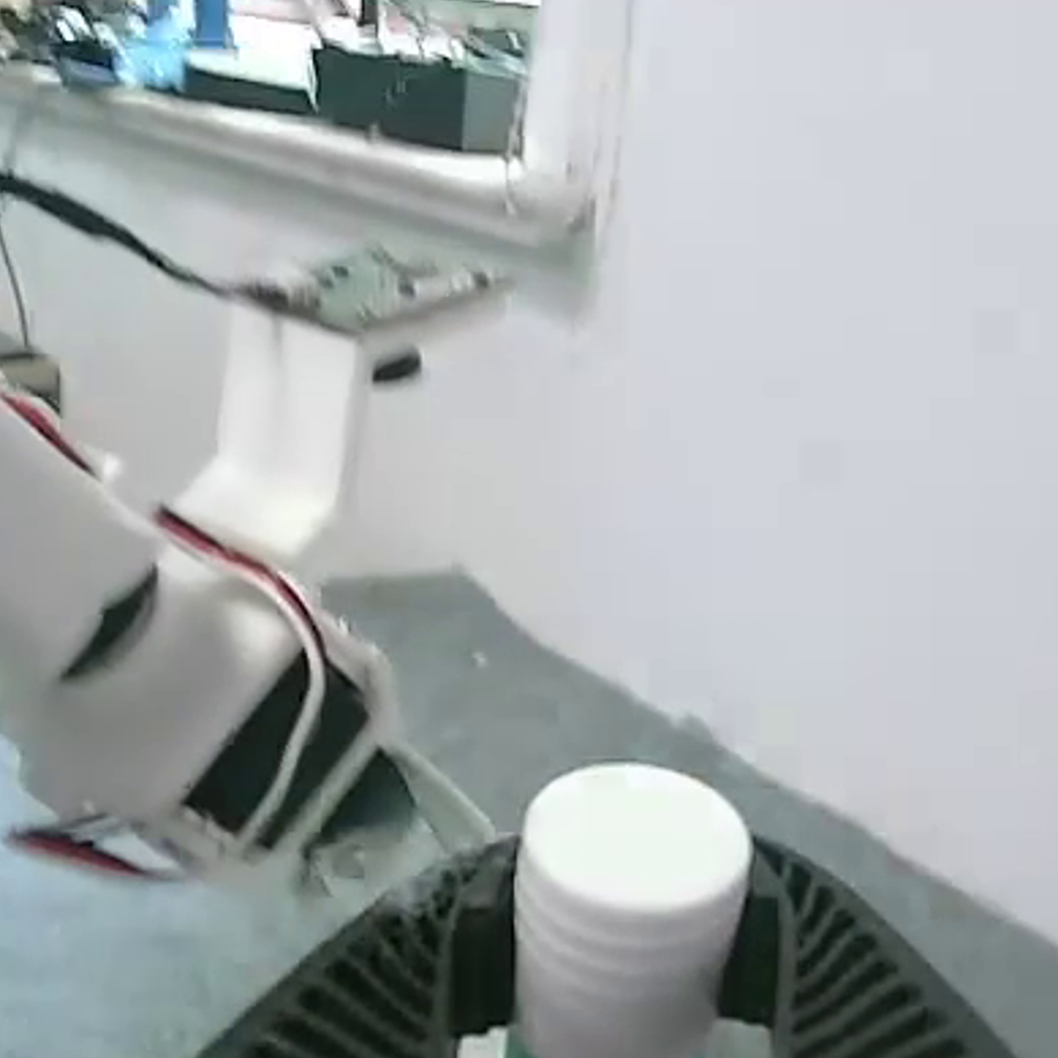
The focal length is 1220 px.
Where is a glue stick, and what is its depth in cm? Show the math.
Position in the image: (629, 888)
Edge pixels: (516, 1011), (711, 1026)
Apparent size = √((711 - 516)² + (1026 - 1011)²) = 196 px
Physical size ≈ 1.9 cm
Depth = focal length · physical size / apparent size = 1220 · 1.9 / 196 = 11.8 cm
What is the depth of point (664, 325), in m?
0.710
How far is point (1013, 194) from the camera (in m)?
0.554
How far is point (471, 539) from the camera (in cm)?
87.0
